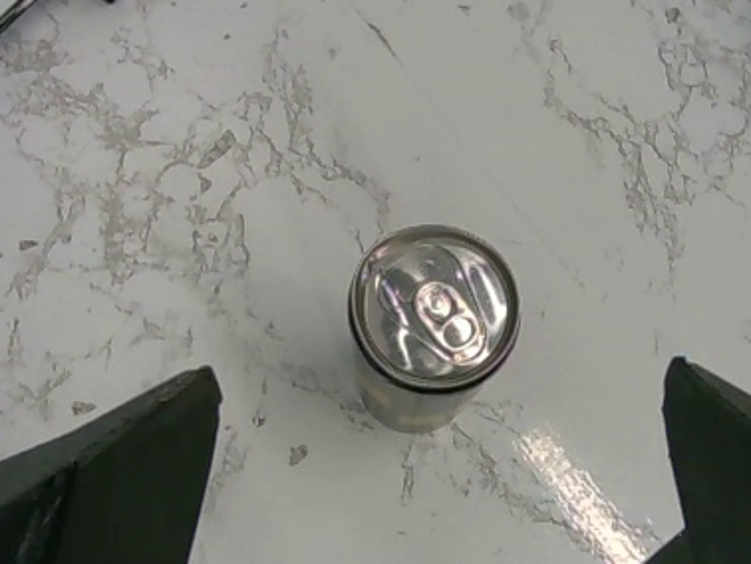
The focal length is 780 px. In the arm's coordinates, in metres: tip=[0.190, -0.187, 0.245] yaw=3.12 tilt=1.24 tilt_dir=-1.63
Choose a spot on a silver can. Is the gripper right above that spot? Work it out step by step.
Silver can: pixel (432, 304)
Spot straight below the gripper: (395, 500)
Offset right in the picture ≈ 0.006 m
Offset up in the picture ≈ 0.047 m
Picture right, in the arm's axes = (cos(yaw), sin(yaw)) = (cos(3.12), sin(3.12)) = (-1.000, 0.022)
Picture up, in the arm's axes = (-sin(yaw), cos(yaw)) = (-0.022, -1.000)
Move = offset right × picture right + offset up × picture up = 0.006 × (-1.000, 0.022) + 0.047 × (-0.022, -1.000) = (-0.007, -0.047) m
Goal = tip + move = (0.190, -0.187) + (-0.007, -0.047) = (0.183, -0.234) m
Distance to move = √((-0.007)² + (-0.047)²) = 0.048 m
Lined up (within 0.02 m)? 0.048 ≥ 0.02, so no
